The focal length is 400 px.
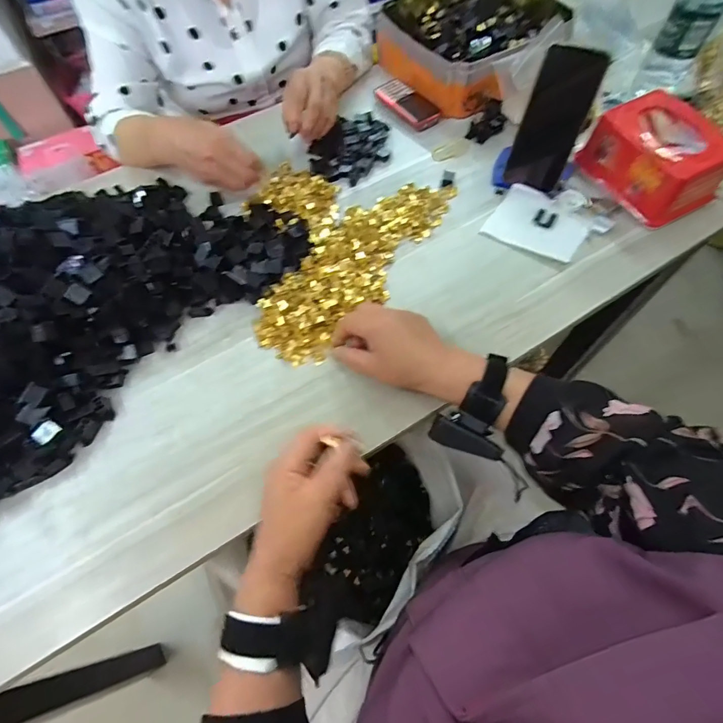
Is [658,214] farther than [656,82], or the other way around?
[656,82]

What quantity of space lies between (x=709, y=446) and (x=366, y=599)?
0.446 metres

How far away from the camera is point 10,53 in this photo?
125.8 cm

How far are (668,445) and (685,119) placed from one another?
0.450m

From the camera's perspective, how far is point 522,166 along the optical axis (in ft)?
1.836

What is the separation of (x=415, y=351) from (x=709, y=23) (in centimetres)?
64.4

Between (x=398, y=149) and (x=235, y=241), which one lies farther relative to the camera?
(x=398, y=149)

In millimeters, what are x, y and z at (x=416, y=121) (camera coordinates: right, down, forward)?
(88, -382, 641)

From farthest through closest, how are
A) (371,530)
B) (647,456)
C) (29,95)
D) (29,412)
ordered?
(29,95)
(371,530)
(29,412)
(647,456)

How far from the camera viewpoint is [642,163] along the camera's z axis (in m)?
0.495

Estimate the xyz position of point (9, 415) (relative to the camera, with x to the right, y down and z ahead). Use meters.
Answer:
(-0.342, 0.053, 0.391)

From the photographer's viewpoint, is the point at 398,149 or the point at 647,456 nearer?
the point at 647,456

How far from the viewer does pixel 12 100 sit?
1.322 meters

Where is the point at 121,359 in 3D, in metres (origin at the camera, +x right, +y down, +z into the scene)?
(-0.270, -0.003, 0.453)

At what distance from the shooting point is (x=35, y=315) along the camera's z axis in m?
0.412

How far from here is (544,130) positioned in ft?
1.705

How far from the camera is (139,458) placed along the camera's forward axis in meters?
0.416

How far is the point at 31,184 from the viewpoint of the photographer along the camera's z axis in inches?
53.45

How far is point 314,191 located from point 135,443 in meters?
0.398

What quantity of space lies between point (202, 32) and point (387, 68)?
0.319 m

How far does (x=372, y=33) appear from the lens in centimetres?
72.1

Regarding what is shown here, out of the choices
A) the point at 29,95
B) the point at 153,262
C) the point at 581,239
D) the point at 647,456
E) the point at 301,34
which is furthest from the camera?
the point at 29,95

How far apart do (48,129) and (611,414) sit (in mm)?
1952
